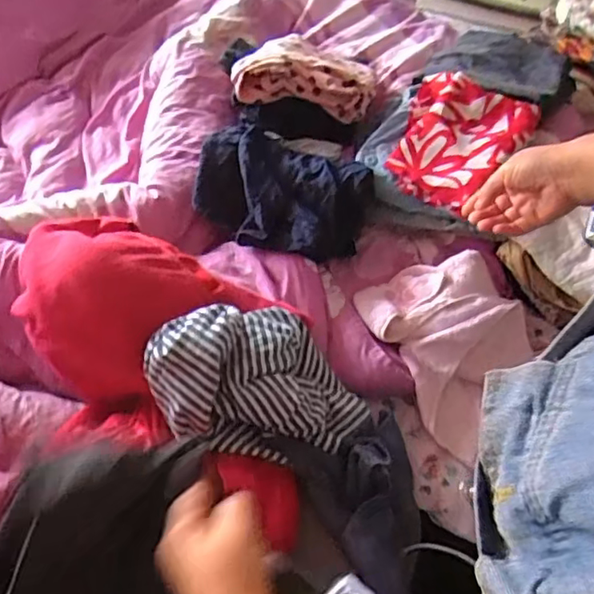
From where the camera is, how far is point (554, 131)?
104.2cm

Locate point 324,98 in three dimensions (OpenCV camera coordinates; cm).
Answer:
(4.3, -30.8, 92.9)

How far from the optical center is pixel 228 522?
39.5 centimetres

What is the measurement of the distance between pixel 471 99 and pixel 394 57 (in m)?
0.27

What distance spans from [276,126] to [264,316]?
396 millimetres

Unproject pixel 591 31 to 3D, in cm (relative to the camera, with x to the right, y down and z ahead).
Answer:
(48.8, -44.1, 99.7)

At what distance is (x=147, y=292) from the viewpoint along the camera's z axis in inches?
25.81

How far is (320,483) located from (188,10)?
40.63 inches

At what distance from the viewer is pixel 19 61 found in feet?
3.59

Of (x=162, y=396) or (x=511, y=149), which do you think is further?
(x=511, y=149)

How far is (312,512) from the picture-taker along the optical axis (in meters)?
0.59

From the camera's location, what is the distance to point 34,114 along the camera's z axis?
1035 mm

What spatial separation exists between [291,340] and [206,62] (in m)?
0.61

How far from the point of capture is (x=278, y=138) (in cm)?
97.3

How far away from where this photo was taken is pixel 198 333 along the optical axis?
0.61m

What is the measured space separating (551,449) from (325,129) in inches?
30.93

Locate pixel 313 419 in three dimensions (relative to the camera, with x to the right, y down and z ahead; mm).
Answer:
(17, 130, 637)

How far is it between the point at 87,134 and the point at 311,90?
1.279ft

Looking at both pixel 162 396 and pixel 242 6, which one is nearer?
pixel 162 396

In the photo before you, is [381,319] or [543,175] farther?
[381,319]

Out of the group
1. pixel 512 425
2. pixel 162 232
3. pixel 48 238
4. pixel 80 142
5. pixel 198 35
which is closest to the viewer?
pixel 512 425

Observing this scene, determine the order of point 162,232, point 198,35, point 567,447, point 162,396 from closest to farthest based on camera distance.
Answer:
point 567,447
point 162,396
point 162,232
point 198,35

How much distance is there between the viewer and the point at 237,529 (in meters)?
0.39
